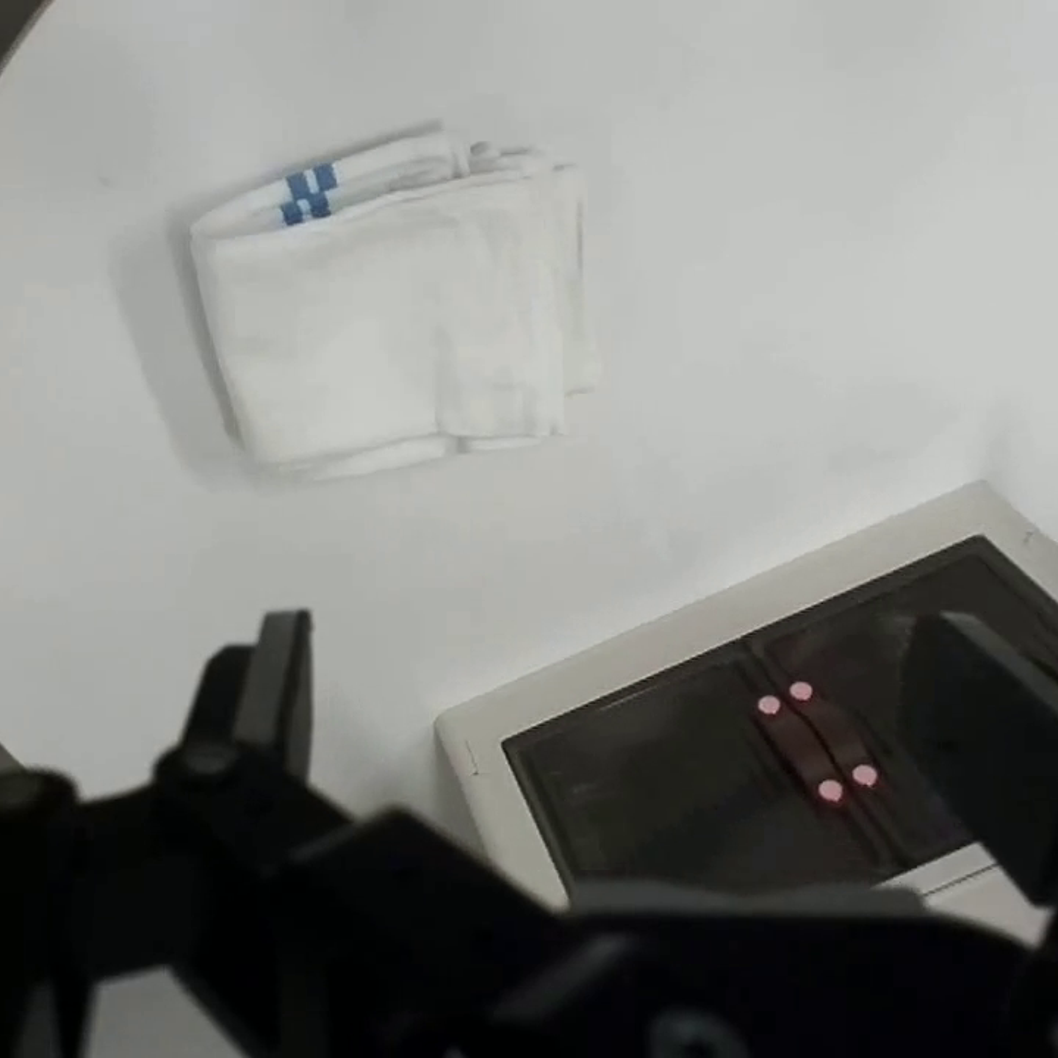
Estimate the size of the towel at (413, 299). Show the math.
Real span ~ 20.3 cm
Edge pixels: (212, 334), (581, 270)
Span in pixels = sqrt((581 - 212)**2 + (334 - 270)**2) = 375 px
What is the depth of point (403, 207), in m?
0.51
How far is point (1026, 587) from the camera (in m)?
0.77
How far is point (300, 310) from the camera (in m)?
0.53
